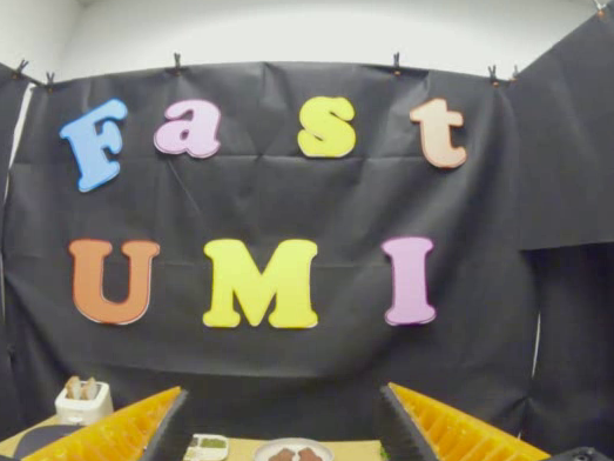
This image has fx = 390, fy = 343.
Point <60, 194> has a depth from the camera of 1.129 meters.
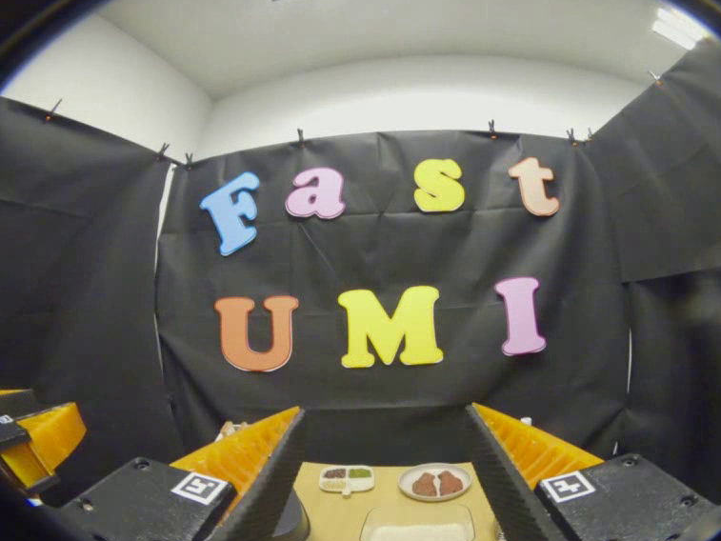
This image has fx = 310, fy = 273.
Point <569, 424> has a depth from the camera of 0.799 meters.
